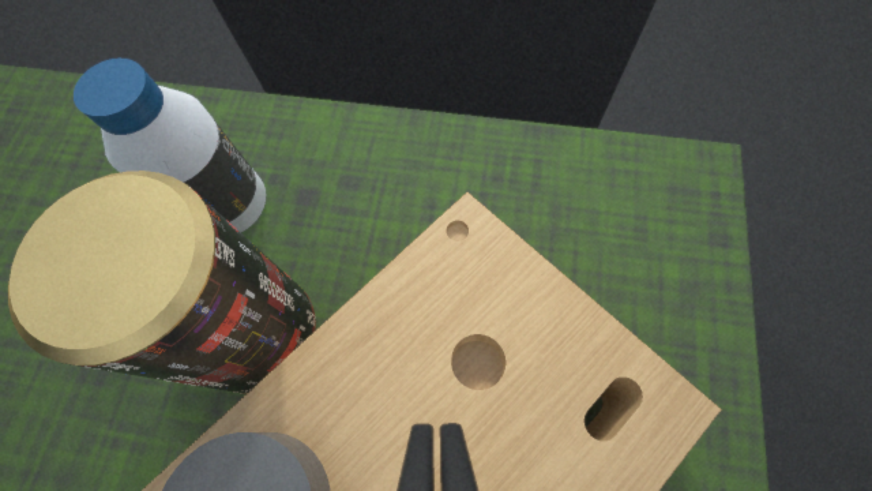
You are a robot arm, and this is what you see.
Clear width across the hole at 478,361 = 2 cm
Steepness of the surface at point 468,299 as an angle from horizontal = 0°
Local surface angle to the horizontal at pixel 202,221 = 46°
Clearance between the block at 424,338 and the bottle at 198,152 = 10 cm
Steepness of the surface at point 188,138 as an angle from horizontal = 60°
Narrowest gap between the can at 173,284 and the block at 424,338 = 1 cm
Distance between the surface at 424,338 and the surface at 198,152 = 14 cm
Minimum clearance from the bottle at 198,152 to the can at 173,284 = 3 cm
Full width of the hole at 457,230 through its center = 1 cm
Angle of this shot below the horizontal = 68°
